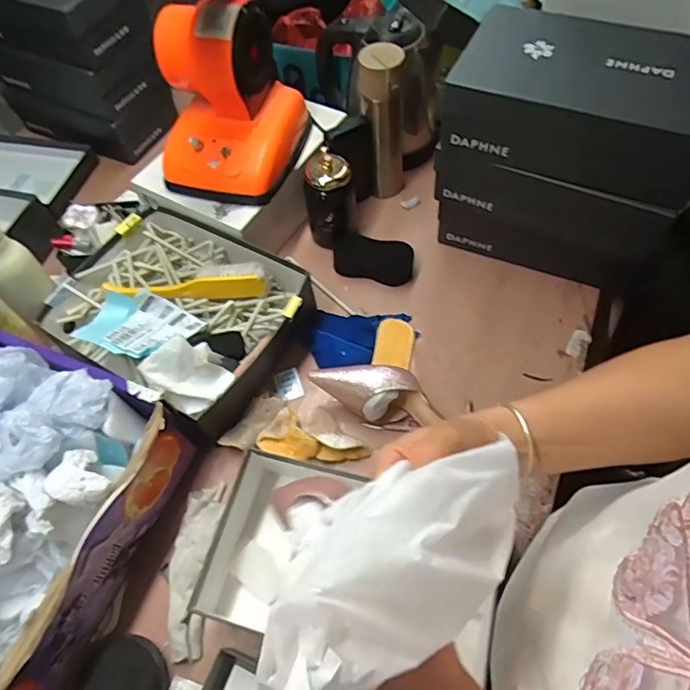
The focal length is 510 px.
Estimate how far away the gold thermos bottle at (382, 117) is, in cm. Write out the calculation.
Opposite edges: (381, 41), (379, 198)
Actual span parallel to the image plane ≈ 24.9 cm
Span in pixels = sqrt((381 - 379)^2 + (198 - 41)^2) = 157 px
Depth = focal length * actual span / span in pixels = 510 * 24.9 / 157 = 80.9 cm
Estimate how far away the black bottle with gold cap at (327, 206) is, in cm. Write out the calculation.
Opposite edges: (326, 150), (326, 249)
Actual span parallel to the image plane ≈ 15.3 cm
Span in pixels = 249 - 150 = 99 px
Depth = focal length * actual span / span in pixels = 510 * 15.3 / 99 = 78.8 cm
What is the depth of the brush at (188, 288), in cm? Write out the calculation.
Opposite edges: (102, 287), (269, 287)
Actual span parallel to the image plane ≈ 23.9 cm
Span in pixels = 269 - 102 = 167 px
Depth = focal length * actual span / span in pixels = 510 * 23.9 / 167 = 73.0 cm
